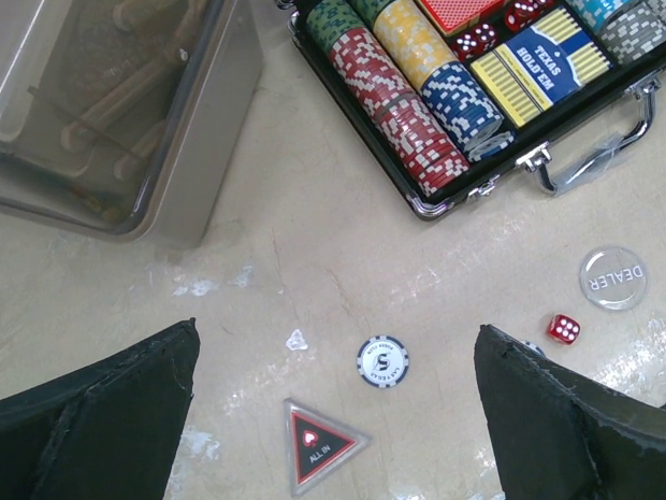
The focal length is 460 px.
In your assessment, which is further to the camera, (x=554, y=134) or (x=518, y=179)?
(x=518, y=179)

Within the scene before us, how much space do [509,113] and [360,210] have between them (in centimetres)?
14.0

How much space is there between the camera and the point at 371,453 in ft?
1.142

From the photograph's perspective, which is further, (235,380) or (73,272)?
(73,272)

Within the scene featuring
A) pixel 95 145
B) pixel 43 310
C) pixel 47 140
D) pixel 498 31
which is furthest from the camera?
pixel 43 310

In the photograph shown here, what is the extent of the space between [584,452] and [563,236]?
1.051ft

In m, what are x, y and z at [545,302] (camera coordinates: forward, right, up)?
(0.350, 0.167, -0.041)

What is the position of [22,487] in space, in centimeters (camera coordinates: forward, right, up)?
(7.1, -4.7, -3.6)

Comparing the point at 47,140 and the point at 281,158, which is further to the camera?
the point at 281,158

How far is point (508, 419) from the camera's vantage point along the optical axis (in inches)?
4.35

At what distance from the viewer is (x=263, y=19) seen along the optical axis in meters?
0.420

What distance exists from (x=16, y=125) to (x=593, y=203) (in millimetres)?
379

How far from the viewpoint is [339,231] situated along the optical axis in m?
0.381

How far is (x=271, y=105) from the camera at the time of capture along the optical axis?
0.408 meters

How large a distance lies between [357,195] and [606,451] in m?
0.327

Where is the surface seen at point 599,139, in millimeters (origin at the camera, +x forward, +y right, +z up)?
(366, 220, 91)

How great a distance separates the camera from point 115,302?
39.4 cm

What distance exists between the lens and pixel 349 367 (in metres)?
0.361

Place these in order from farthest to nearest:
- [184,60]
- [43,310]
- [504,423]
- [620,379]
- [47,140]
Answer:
[43,310], [620,379], [184,60], [47,140], [504,423]

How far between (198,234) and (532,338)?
0.276 meters

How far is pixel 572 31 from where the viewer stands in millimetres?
357

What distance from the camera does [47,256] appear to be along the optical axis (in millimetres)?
409

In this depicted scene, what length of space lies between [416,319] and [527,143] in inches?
6.25
